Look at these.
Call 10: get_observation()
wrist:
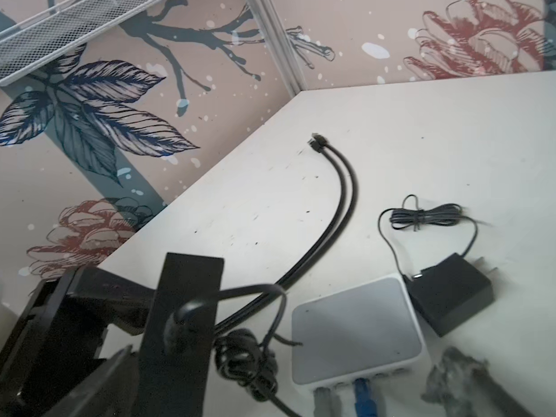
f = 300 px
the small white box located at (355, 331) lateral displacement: Right 5 cm
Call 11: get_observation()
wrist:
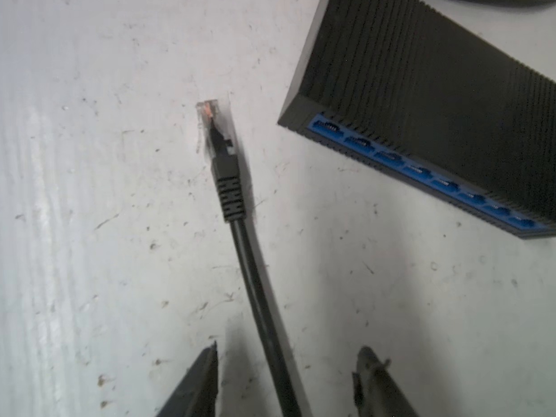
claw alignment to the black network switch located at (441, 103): Right 7 cm, up 6 cm
